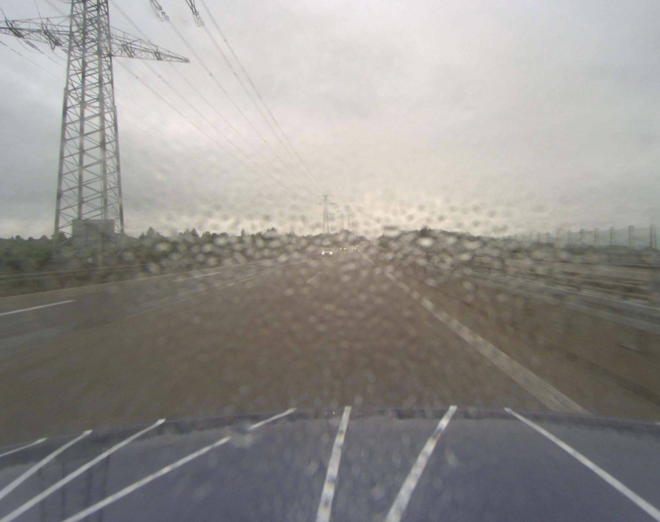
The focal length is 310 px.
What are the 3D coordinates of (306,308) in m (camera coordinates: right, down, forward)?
(-0.60, 1.30, 8.68)

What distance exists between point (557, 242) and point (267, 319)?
135 ft

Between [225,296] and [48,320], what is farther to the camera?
[225,296]

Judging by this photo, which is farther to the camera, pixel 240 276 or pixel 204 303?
pixel 240 276

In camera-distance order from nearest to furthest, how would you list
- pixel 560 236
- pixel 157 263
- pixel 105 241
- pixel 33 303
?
pixel 33 303 → pixel 105 241 → pixel 157 263 → pixel 560 236

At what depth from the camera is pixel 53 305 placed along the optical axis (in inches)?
444

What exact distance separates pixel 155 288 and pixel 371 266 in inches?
571

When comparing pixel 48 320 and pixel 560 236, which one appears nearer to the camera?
pixel 48 320

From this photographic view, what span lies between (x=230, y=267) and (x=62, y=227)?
110ft

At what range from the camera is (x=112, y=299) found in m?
12.0

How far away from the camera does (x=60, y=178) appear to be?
153ft

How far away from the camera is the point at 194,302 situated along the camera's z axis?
10.7 metres

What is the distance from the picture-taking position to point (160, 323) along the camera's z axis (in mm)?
7737

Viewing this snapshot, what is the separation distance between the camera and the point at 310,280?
1608 cm

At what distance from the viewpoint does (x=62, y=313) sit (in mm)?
9553

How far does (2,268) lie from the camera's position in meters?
14.7

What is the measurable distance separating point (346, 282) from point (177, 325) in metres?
8.10

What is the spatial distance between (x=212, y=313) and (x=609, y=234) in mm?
37026

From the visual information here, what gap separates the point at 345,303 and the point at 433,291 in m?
3.48

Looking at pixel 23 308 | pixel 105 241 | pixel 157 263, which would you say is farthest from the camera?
pixel 157 263

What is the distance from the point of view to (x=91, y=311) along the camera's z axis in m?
9.68

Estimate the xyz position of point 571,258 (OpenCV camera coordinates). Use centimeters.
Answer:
(2801, -29, 3426)

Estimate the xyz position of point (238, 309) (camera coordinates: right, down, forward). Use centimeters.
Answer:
(-256, 137, 914)
